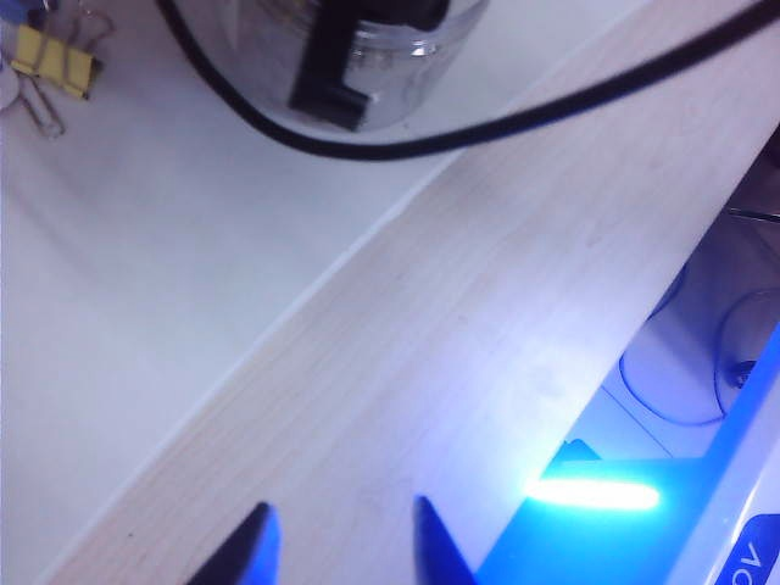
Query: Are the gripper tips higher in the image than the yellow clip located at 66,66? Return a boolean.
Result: false
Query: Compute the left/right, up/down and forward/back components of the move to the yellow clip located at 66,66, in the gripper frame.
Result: left: 0.113 meters, then up: 0.054 meters, then forward: 0.150 meters
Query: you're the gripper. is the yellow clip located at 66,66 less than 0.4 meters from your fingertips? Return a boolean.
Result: true
